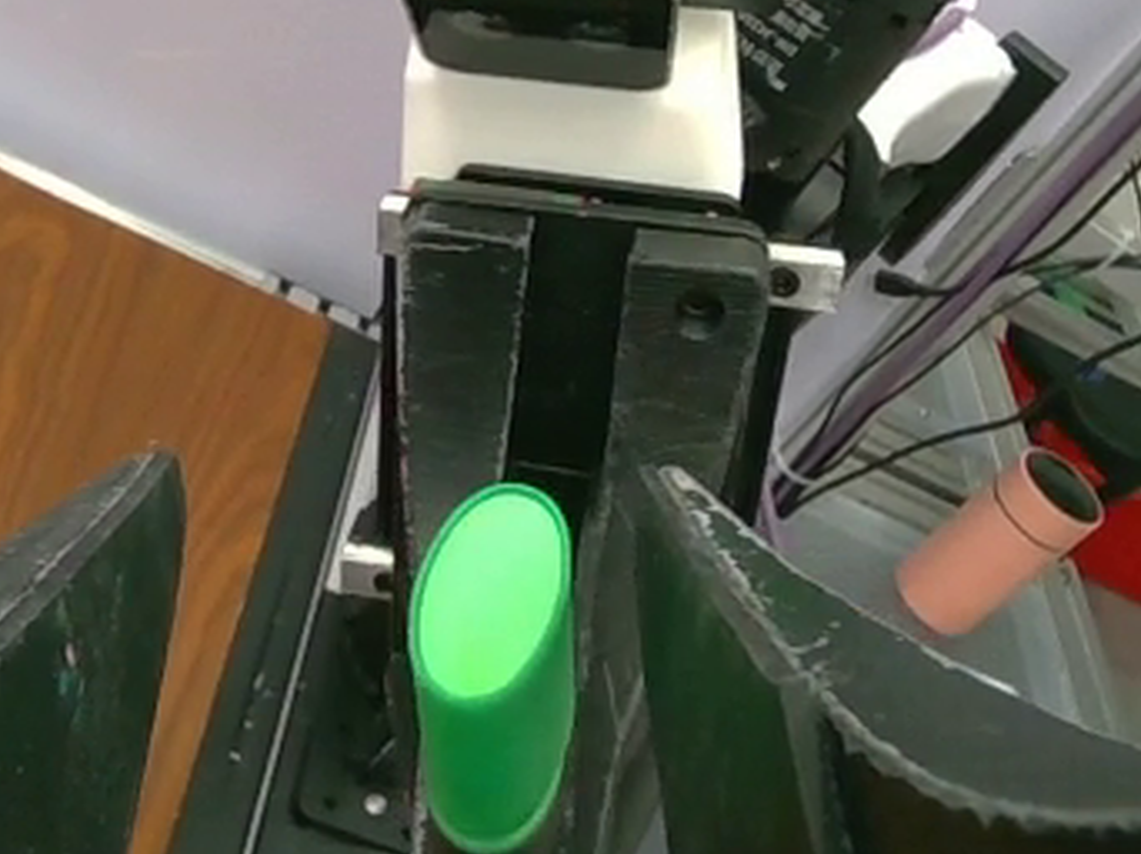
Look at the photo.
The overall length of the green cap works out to 40 millimetres.
